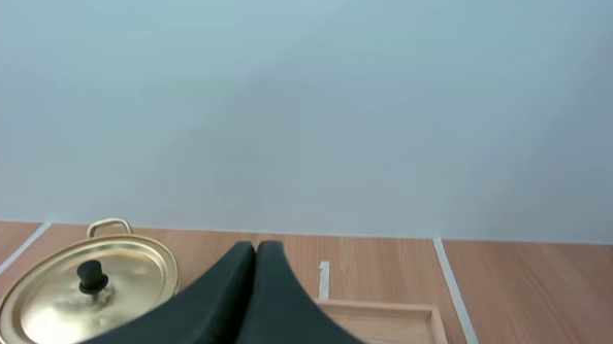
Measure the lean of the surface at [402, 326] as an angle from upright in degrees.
88
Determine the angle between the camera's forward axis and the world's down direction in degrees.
61
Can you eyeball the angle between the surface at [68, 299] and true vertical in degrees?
84
